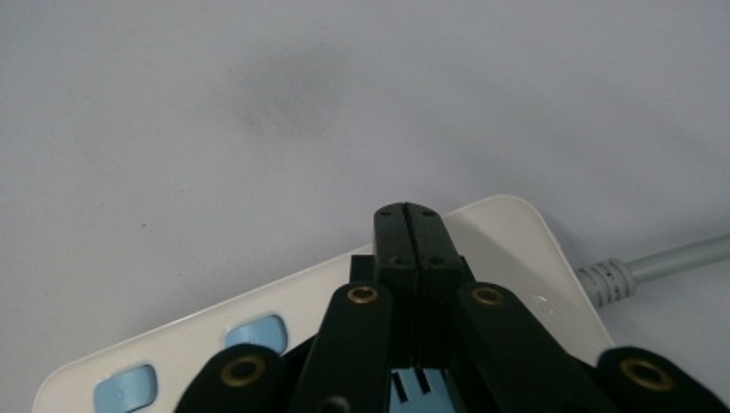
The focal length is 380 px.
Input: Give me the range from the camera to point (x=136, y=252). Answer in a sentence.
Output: The depth is 159 millimetres.
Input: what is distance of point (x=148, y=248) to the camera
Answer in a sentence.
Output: I'd say 159 millimetres.
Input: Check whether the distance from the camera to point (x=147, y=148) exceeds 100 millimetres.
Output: Yes.
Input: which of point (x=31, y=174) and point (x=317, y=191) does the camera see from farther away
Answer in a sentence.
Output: I'd go with point (x=31, y=174).
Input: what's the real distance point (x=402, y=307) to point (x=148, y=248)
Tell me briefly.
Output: About 132 millimetres, straight-line.
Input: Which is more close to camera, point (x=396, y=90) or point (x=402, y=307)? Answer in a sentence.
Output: Point (x=402, y=307) sits closer.
